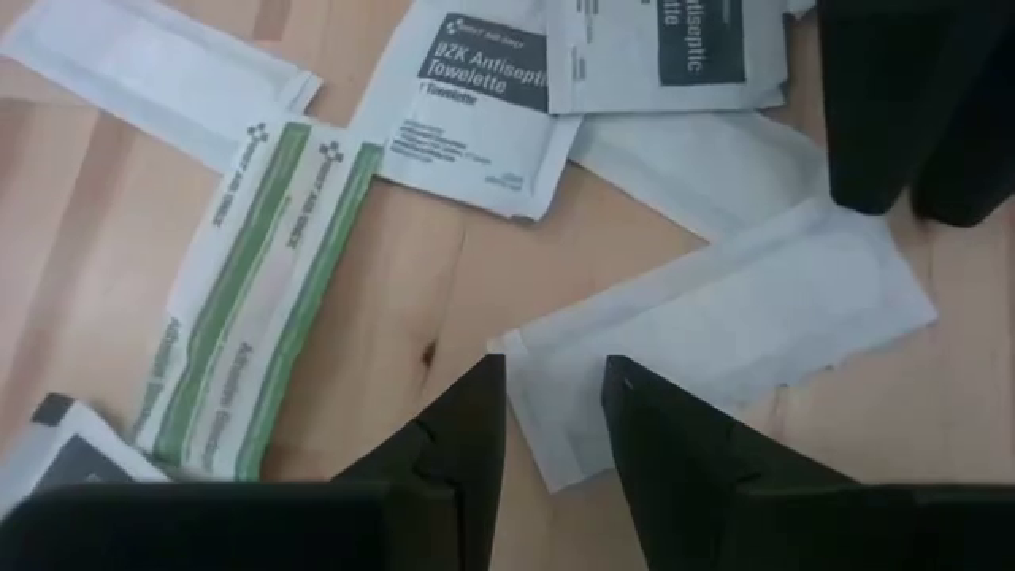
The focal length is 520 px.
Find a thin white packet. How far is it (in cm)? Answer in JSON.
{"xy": [452, 105], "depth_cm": 11.9}
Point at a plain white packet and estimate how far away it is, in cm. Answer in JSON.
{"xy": [755, 311], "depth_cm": 10.5}
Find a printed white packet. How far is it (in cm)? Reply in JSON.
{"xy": [646, 56], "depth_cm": 11.5}
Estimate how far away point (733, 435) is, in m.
0.070
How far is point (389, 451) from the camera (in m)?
0.065
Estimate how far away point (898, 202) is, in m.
0.107
